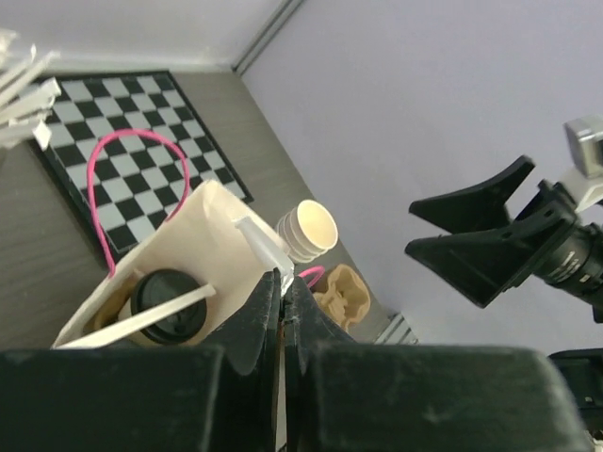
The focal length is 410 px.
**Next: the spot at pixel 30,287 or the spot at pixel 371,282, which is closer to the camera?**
The spot at pixel 30,287 is closer to the camera.

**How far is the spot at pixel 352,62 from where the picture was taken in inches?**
Roughly 34.6 inches.

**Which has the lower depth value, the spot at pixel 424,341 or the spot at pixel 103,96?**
The spot at pixel 103,96.

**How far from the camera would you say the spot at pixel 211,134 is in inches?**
Roughly 31.6 inches.

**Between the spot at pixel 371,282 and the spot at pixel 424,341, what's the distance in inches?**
Close to 7.2 inches.

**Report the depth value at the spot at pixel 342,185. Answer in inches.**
Approximately 37.9 inches.

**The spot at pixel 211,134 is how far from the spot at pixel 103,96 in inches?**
About 8.1 inches, straight-line.

